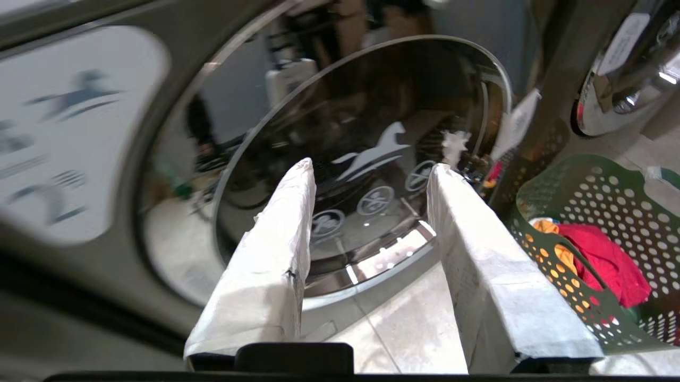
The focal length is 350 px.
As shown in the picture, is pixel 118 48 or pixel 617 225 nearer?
pixel 118 48

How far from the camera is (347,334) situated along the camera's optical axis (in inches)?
36.51

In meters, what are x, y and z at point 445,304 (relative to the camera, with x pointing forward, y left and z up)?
(0.951, -0.296, -0.301)

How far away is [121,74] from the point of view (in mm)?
232

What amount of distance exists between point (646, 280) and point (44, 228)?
1.066m

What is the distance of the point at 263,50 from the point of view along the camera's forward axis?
285 millimetres

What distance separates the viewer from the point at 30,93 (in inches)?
8.30

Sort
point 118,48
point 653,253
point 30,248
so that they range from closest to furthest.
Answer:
point 118,48 < point 30,248 < point 653,253

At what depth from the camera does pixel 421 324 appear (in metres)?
0.928

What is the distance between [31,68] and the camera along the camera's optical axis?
8.03 inches

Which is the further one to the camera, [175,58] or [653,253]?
[653,253]

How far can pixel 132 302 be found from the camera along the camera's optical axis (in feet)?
1.278

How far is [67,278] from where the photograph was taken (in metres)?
0.318

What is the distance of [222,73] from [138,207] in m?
0.143

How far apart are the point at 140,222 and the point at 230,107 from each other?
138mm

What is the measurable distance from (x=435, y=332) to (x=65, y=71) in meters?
0.927

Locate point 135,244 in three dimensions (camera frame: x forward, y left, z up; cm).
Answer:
(33.6, 19.7, -4.7)

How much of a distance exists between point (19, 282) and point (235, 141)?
0.709ft

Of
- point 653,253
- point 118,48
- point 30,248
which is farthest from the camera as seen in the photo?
point 653,253

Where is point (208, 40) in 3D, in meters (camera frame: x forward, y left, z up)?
(0.252, 0.094, 0.113)

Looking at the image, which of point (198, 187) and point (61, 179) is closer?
point (61, 179)

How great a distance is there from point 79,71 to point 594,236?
3.258ft

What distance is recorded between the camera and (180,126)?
0.932 ft
